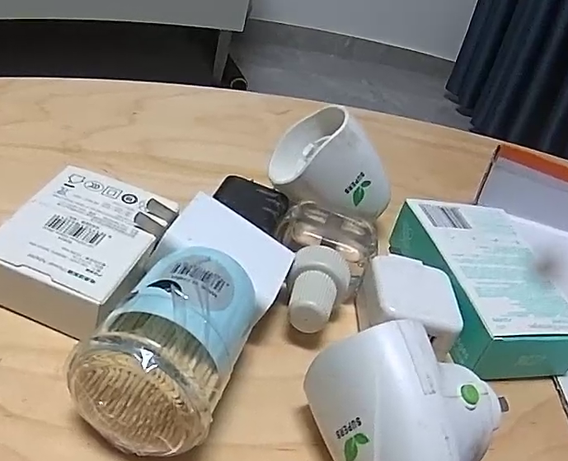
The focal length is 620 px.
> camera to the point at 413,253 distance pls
31.4cm
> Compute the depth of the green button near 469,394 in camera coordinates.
19.6cm
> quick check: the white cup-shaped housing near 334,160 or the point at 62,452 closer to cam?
The point at 62,452
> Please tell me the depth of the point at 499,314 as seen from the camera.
26.4cm
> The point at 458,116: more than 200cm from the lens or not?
No
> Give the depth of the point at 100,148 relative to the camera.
34.8cm
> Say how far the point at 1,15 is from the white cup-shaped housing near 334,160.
99.4cm
